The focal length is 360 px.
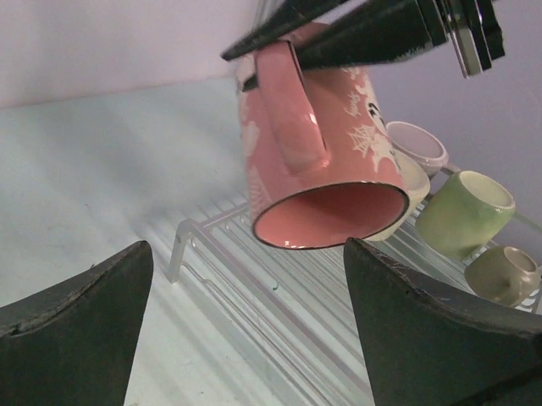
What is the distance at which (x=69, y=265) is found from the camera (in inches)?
13.91

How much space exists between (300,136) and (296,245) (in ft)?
0.299

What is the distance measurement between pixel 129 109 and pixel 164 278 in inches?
13.60

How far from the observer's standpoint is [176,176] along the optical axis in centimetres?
50.6

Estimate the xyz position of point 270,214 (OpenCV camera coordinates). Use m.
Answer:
(-0.001, 0.006, 0.205)

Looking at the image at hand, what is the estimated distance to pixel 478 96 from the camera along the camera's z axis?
58.9cm

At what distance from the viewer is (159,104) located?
2.093 feet

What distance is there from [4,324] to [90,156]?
0.475m

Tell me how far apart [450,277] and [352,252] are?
0.442m

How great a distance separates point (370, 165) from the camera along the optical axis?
171 millimetres

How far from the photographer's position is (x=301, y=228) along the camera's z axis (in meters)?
0.225

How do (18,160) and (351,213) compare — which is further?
(18,160)

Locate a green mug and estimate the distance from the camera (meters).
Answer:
[466,212], 0.444 meters

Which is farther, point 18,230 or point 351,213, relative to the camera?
point 18,230

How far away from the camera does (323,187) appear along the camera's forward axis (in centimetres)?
16.6

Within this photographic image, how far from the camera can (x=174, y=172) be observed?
511 millimetres

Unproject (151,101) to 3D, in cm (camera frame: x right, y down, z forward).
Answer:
(-21.4, -18.0, 63.5)

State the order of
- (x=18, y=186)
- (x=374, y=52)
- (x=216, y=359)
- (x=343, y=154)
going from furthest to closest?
(x=18, y=186) > (x=216, y=359) > (x=343, y=154) > (x=374, y=52)
